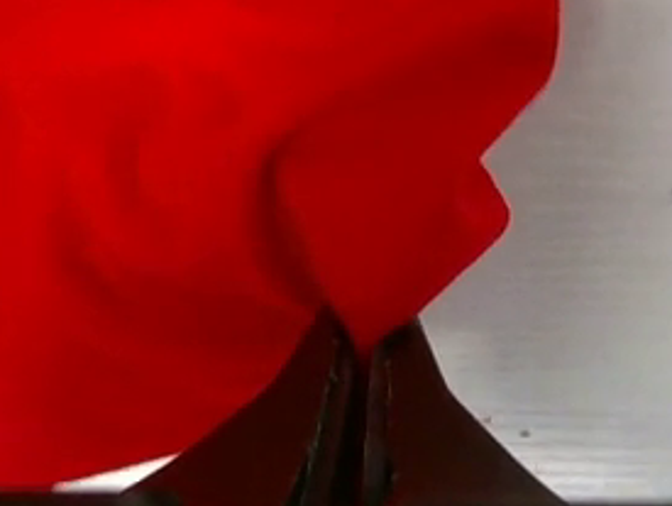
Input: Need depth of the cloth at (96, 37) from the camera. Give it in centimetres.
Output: Estimated at 16.1 centimetres.
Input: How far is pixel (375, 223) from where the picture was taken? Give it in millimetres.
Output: It's about 156 millimetres away.
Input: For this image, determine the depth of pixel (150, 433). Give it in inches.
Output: Looks like 7.6 inches.
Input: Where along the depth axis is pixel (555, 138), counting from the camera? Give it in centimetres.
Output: Depth: 16.2 centimetres.
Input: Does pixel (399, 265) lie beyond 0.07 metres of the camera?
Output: yes
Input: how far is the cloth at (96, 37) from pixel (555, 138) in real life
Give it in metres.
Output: Straight line: 0.079 metres.
